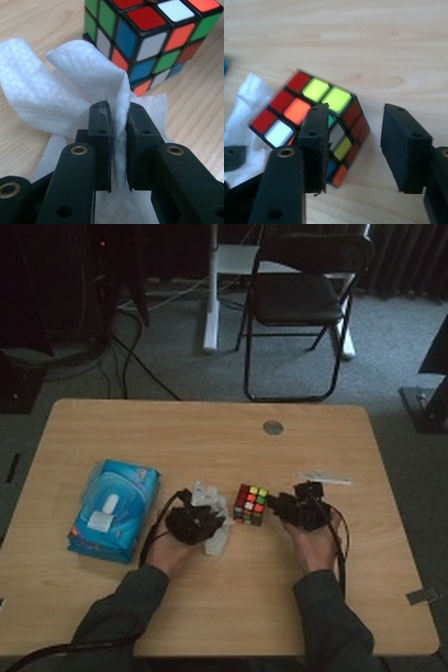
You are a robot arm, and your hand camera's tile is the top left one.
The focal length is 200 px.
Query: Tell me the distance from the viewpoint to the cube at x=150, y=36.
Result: 9.6 cm.
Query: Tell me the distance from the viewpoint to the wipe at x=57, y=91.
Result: 8.5 cm.
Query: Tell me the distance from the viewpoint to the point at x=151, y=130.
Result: 6.6 cm.
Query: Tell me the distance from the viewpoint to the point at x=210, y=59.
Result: 17.4 cm.
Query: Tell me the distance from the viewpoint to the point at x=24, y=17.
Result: 16.9 cm.
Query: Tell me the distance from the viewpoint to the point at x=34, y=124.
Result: 9.9 cm.
